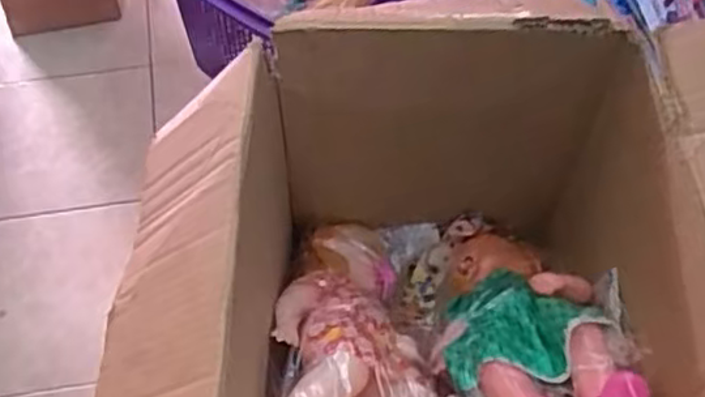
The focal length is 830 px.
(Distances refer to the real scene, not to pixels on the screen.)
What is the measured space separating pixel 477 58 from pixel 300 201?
0.805 feet

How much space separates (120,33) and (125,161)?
358 millimetres

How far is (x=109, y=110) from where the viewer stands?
1880 millimetres

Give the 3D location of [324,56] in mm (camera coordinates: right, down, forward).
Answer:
(-23, -112, 651)

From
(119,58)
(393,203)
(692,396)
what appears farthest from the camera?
(119,58)

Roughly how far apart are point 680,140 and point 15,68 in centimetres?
171.2

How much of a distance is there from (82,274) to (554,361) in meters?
1.192

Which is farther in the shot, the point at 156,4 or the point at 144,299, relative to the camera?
the point at 156,4

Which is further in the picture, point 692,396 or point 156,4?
point 156,4

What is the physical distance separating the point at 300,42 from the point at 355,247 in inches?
9.28

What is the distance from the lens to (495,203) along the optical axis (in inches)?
31.96

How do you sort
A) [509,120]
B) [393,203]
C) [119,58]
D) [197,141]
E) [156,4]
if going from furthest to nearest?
[156,4] > [119,58] > [393,203] > [509,120] > [197,141]

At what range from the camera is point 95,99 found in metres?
1.906

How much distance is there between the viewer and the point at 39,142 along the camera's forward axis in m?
1.802

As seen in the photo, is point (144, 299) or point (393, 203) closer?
point (144, 299)

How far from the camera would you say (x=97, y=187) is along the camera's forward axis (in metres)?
1.755

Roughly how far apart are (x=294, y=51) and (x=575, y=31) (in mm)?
212

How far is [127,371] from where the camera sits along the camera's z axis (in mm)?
552

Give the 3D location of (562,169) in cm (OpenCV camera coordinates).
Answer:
(18.2, -2.7, 74.4)

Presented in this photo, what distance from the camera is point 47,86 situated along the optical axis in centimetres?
191.3

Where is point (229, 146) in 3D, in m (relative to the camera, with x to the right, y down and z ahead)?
(-0.086, -0.036, 0.572)

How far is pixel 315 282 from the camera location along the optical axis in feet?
2.425

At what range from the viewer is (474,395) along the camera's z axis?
669 millimetres
